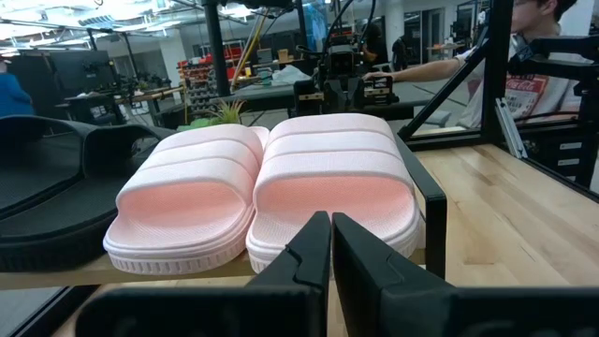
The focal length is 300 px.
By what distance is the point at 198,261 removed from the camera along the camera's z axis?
18.7 centimetres

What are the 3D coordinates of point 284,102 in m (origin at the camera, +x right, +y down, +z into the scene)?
(-0.077, -0.305, 1.348)

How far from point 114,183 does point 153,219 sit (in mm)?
108

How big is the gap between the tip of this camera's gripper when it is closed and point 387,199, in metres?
0.09

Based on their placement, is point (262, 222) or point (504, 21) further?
point (504, 21)

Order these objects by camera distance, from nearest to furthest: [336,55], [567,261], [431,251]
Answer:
1. [431,251]
2. [567,261]
3. [336,55]

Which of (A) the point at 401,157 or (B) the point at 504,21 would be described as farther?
(B) the point at 504,21

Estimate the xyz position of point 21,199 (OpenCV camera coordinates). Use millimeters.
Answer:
(-248, 25, 264)

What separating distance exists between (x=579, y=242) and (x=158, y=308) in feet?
1.44

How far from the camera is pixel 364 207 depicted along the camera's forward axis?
0.19 meters

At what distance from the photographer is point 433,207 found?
0.552ft

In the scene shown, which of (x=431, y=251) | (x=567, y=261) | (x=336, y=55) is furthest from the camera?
(x=336, y=55)

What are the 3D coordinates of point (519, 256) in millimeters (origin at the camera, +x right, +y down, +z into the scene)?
(236, 92, 325)

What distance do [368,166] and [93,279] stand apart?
21.1cm

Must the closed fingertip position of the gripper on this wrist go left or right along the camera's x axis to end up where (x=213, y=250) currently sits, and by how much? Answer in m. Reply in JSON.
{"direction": "left", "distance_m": 0.065}

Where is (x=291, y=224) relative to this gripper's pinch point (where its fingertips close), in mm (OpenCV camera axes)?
(-17, 14, 80)

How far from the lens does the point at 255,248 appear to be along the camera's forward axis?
180 mm

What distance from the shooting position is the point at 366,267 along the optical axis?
0.217 feet

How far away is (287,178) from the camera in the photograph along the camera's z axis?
0.603 ft

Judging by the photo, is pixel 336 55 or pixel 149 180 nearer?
pixel 149 180

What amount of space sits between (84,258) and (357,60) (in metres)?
0.51

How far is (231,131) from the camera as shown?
9.84 inches

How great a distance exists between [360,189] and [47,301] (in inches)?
16.11

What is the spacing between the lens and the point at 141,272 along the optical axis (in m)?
0.19

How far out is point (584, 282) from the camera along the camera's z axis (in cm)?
28.5

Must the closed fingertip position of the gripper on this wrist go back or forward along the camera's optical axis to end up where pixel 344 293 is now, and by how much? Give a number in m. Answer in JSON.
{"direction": "back", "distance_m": 0.026}

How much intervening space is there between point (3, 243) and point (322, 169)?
0.744 feet
